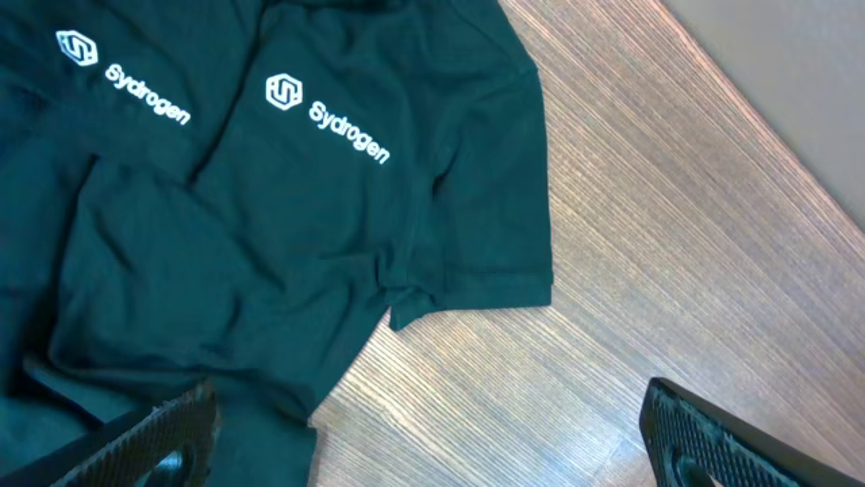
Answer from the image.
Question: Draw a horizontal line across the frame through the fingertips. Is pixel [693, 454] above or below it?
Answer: below

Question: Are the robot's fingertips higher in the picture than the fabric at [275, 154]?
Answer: nope

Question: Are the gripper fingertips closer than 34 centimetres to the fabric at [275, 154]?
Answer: yep

